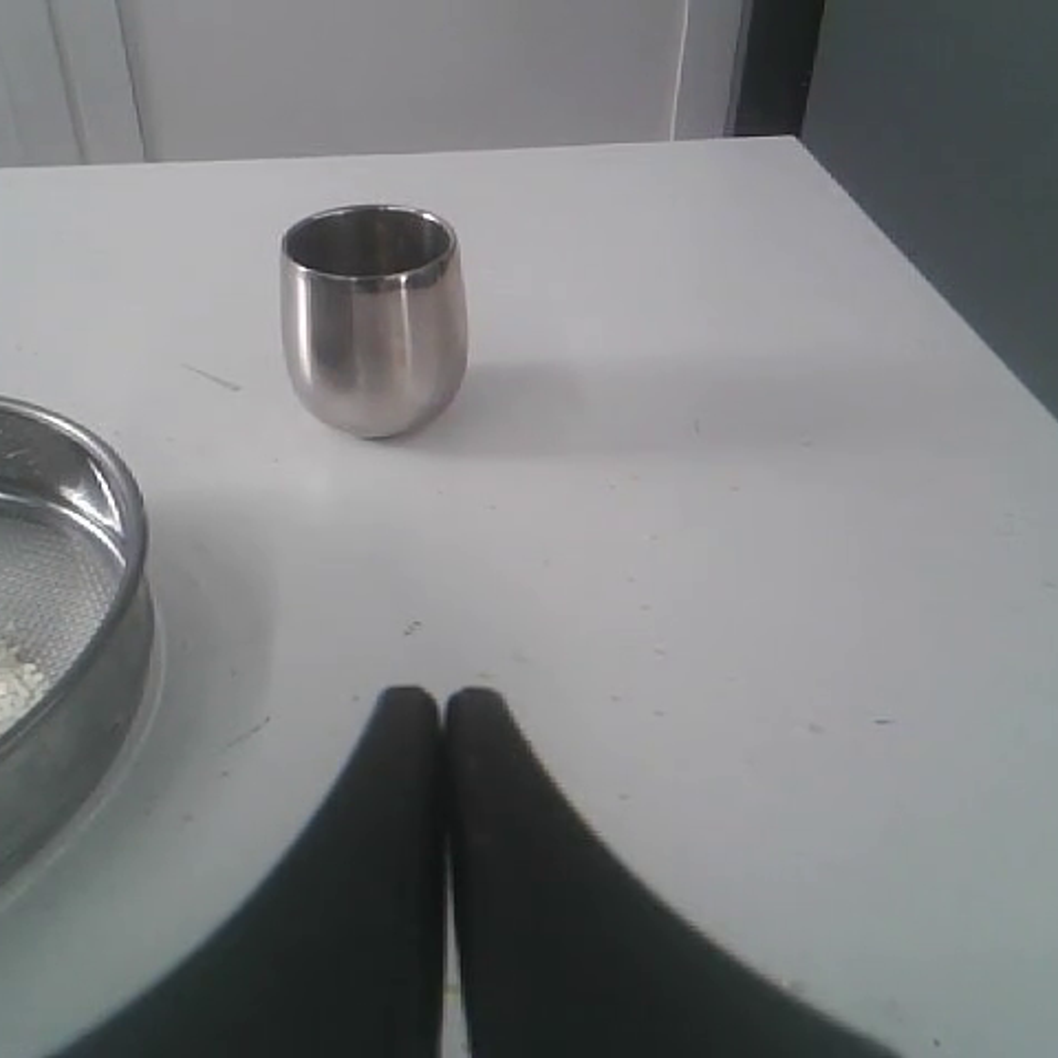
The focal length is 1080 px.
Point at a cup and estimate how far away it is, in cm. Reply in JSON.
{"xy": [375, 320], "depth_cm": 39.7}
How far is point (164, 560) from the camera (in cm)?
38.3
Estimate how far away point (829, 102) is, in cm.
105.7
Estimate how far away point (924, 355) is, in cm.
48.1
